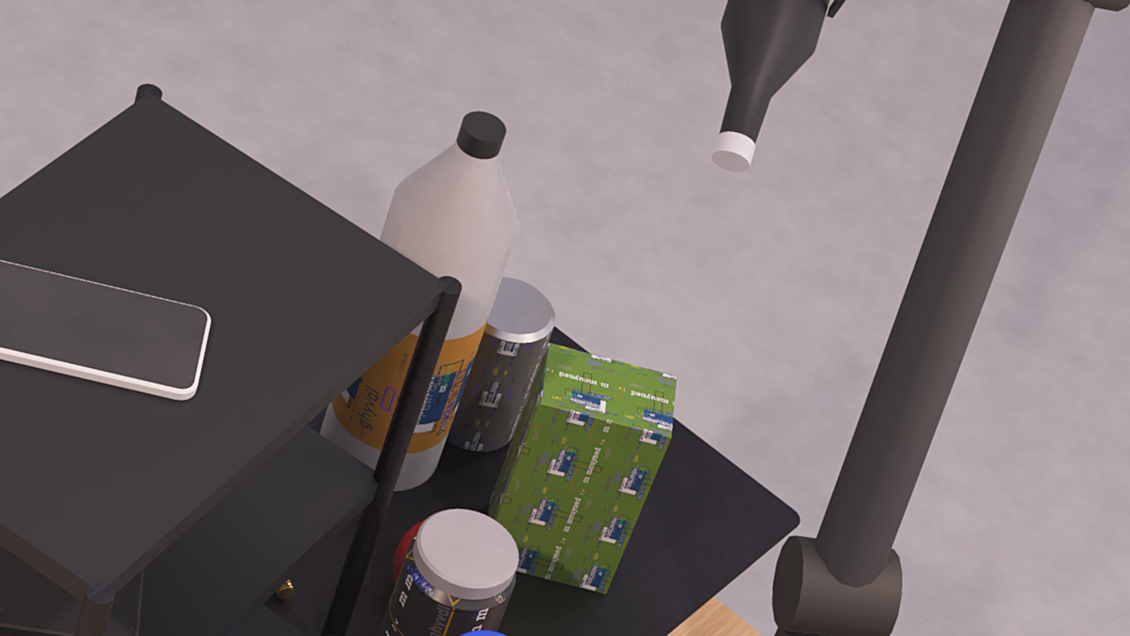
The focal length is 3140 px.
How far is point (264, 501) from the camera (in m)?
1.944
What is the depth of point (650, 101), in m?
4.175
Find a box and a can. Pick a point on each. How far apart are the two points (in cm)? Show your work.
Box: at (583, 464), depth ≈ 214.0 cm
Can: at (503, 368), depth ≈ 222.8 cm
Gap in the image plane ≈ 8.5 cm
Depth gap = 222.8 - 214.0 = 8.8 cm
Distance = √(gap in the image plane² + depth gap²) = √(8.5² + 8.8²) = 12.2 cm
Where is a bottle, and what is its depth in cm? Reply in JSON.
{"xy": [444, 238], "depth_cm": 208.1}
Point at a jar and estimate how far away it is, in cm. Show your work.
Position in the image: (453, 577)
Edge pixels: (401, 564), (507, 601)
Size in the image = √((507 - 401)² + (601 - 564)²) = 112 px
Physical size ≈ 7.2 cm
Depth = focal length × physical size / size in the image = 3140 × 7.2 / 112 = 201.9 cm
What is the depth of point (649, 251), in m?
3.954
